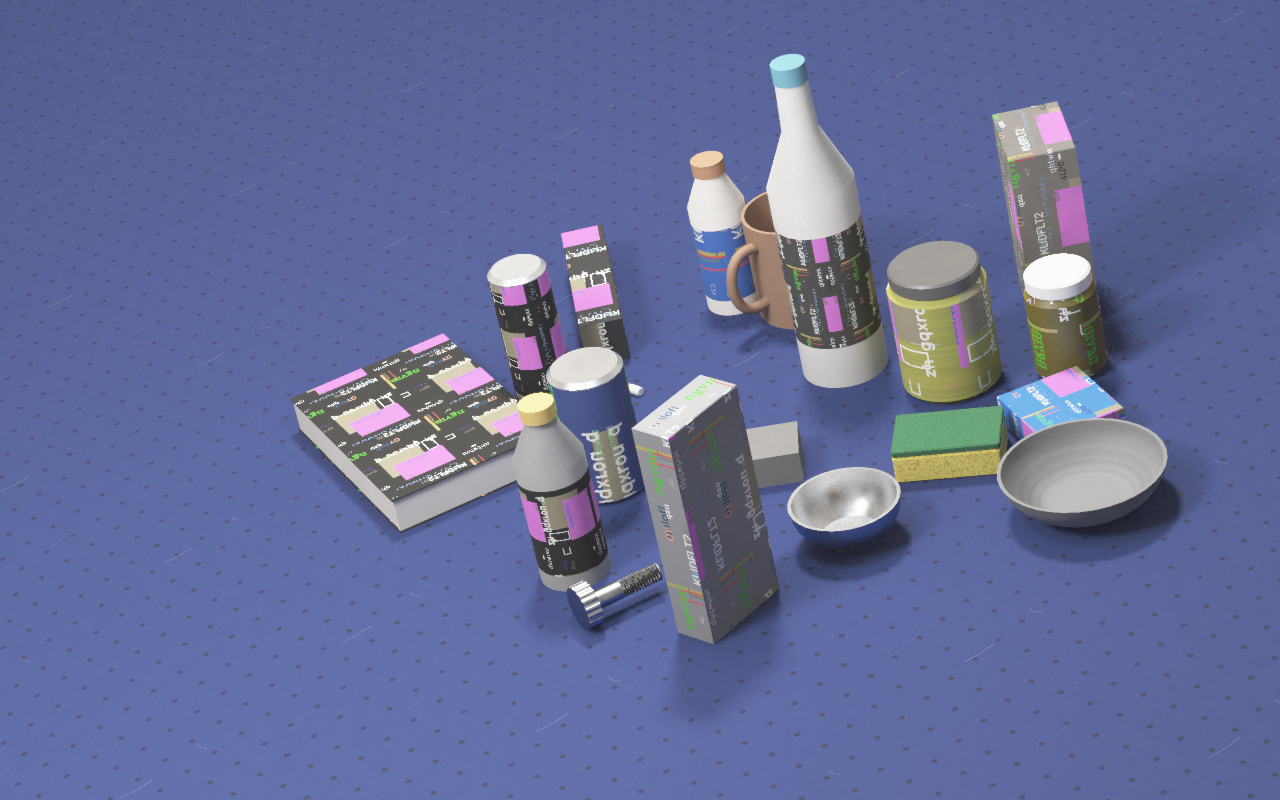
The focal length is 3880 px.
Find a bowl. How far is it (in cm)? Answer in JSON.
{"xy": [1083, 471], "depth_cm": 319.1}
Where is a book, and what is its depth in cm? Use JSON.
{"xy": [416, 431], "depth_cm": 339.8}
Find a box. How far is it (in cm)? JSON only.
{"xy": [1041, 185], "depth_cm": 332.6}
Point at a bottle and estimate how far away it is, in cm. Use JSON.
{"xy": [718, 231], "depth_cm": 348.8}
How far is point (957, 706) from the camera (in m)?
2.957
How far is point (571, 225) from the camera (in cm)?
374.1
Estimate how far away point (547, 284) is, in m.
3.406
